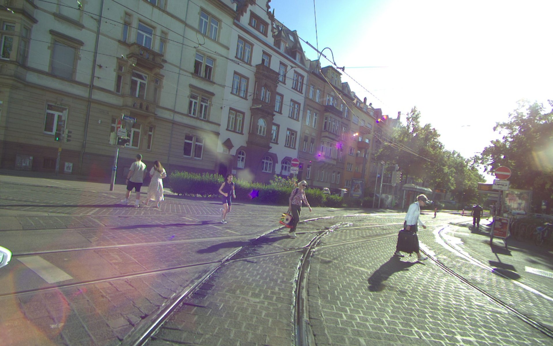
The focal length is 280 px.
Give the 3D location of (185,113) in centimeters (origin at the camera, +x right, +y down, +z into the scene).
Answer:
(-873, -608, 2682)

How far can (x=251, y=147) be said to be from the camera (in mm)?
32652

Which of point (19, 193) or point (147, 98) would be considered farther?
point (147, 98)

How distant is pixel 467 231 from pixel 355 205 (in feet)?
28.8

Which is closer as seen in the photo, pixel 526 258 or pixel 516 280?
pixel 516 280

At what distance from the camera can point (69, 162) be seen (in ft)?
66.8

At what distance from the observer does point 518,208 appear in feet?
60.8

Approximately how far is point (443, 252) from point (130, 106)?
2258 cm

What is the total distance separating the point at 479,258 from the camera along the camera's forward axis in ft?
31.8

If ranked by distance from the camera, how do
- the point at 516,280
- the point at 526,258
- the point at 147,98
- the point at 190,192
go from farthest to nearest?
the point at 147,98
the point at 190,192
the point at 526,258
the point at 516,280

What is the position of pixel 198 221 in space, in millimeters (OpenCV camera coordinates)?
(-2676, 1338, 9642)

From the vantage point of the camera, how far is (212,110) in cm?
2910

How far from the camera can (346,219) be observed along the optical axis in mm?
16388

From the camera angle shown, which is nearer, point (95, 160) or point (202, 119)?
point (95, 160)

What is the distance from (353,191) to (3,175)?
83.1 feet

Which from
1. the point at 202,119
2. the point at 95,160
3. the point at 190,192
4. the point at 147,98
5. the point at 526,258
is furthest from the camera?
the point at 202,119

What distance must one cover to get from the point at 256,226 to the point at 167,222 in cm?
300

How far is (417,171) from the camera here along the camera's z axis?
47.0 m

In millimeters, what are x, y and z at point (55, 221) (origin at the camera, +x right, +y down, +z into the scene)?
(-5509, 973, 7041)

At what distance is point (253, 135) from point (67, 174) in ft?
58.8

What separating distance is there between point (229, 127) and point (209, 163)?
15.3ft

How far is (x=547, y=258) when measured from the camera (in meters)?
12.4

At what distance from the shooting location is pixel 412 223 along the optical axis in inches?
288
